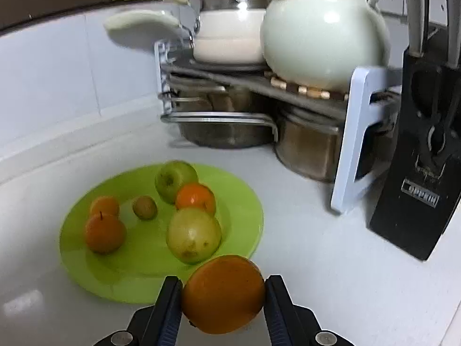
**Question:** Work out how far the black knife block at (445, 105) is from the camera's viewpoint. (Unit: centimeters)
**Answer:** Somewhere near 17.0 cm.

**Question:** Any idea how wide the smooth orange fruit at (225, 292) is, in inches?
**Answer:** About 1.3 in, judging by the image.

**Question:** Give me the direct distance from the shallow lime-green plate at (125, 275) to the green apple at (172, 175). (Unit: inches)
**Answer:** Roughly 4.8 in.

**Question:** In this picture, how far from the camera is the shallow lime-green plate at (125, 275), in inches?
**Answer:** The depth is 9.7 in.

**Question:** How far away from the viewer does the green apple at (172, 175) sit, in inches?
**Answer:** 12.4 in.

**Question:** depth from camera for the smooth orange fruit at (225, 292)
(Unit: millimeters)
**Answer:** I'd say 103 mm.

